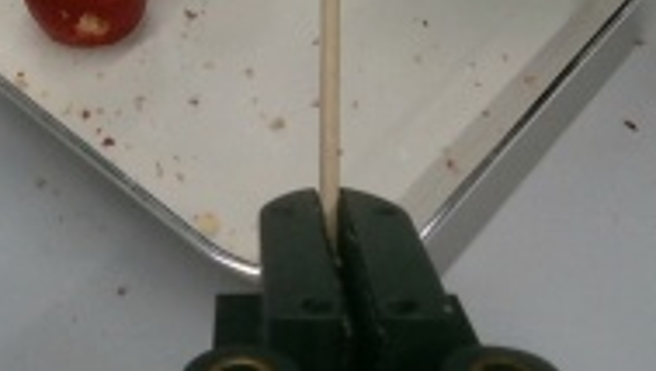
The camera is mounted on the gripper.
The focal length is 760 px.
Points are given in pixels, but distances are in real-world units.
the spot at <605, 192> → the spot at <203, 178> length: 9.1 centimetres
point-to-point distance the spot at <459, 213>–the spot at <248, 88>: 5.7 centimetres
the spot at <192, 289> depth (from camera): 15.1 centimetres
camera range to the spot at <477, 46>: 19.6 centimetres
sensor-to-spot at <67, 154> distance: 16.6 centimetres
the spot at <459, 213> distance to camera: 16.9 centimetres
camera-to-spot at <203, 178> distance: 16.3 centimetres
